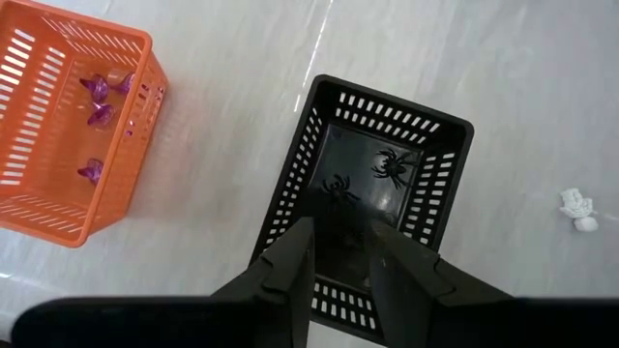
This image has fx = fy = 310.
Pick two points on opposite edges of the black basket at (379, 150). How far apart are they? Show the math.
Physical span ~ 15.3 cm
Opposite edges: (320, 322), (399, 98)
Span in pixels = sqrt((399 - 320)**2 + (322 - 98)**2) = 238 px
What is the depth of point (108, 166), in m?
0.206
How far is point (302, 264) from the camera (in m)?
0.073
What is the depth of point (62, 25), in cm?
22.9
